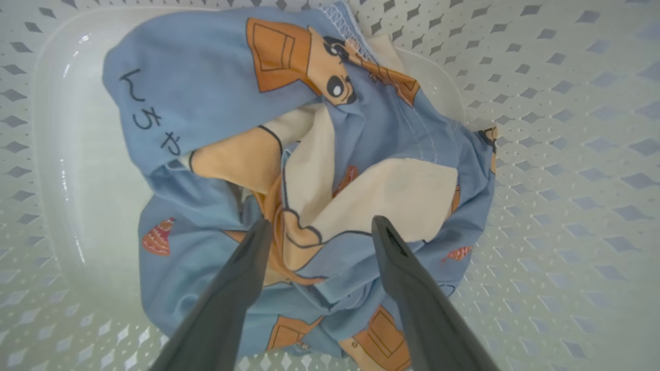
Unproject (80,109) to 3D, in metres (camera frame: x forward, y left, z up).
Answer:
(0.110, 0.112, 0.032)

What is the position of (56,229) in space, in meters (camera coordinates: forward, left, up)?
(0.117, 0.132, -0.024)

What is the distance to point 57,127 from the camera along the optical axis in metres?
0.108

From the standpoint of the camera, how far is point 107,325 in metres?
0.135

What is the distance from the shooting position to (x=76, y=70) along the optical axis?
0.102 meters

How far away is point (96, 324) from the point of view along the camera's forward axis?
131 millimetres

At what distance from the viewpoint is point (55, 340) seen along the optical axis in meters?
0.116

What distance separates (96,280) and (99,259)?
0.041ft

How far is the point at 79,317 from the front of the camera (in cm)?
12.7

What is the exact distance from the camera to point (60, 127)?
0.109m

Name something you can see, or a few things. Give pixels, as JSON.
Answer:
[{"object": "basket", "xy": [566, 155]}, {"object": "light blue clothes", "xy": [309, 155]}]

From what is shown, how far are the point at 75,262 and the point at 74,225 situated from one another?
0.020 m

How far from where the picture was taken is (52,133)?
4.26 inches
